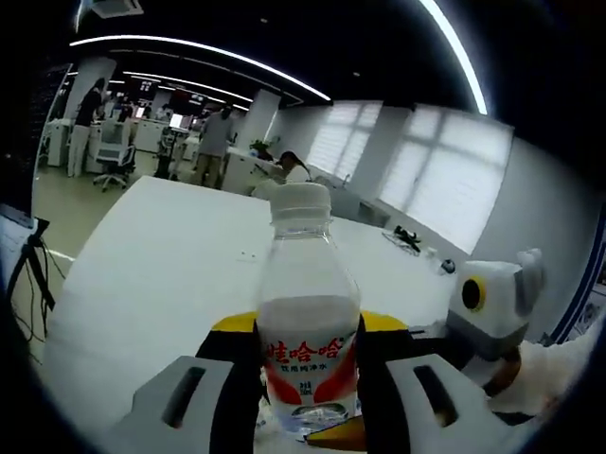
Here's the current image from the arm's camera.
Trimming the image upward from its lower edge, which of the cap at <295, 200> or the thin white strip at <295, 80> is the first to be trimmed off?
the cap
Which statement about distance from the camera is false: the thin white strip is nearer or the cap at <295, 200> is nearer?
the thin white strip is nearer
